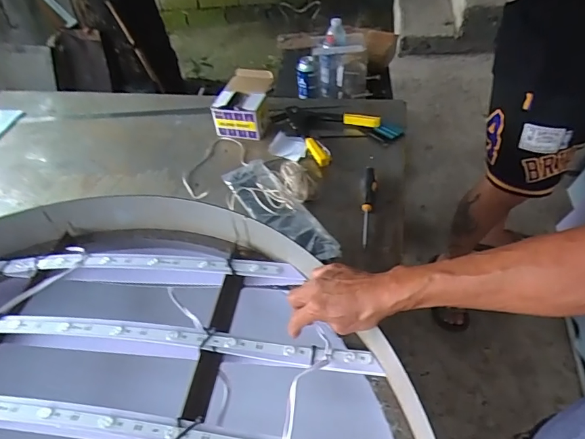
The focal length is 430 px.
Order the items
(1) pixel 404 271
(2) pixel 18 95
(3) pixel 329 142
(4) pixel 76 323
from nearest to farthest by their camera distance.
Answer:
1. (1) pixel 404 271
2. (4) pixel 76 323
3. (3) pixel 329 142
4. (2) pixel 18 95

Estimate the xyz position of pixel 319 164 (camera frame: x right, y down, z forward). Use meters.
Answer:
(0.059, -0.121, 0.948)

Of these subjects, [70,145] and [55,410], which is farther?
[70,145]

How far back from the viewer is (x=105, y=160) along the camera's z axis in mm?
1038

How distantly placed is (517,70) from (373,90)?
45.7cm

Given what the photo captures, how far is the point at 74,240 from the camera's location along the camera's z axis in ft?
2.493

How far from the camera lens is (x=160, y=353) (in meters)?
0.578

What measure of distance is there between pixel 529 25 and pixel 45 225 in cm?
120.3

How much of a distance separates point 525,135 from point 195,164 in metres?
0.830

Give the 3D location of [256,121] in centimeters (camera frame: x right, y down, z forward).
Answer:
(-8.5, -23.0, 101.3)

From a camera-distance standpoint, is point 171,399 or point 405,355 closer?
point 171,399

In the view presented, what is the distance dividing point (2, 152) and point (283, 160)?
721mm

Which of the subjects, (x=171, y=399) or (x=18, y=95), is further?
(x=18, y=95)

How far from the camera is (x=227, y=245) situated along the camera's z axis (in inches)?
28.07

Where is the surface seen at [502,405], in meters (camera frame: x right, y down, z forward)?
(0.640, 0.568, 1.318)

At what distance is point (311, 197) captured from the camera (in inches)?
34.36

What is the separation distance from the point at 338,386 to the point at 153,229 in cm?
40.3

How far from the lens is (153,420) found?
1.616 feet

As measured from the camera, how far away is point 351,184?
92.0cm

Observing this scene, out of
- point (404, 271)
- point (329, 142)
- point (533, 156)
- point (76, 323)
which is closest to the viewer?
point (404, 271)

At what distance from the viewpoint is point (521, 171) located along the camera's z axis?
1153 millimetres

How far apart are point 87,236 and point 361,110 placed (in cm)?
71.4

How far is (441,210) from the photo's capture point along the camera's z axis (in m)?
2.024
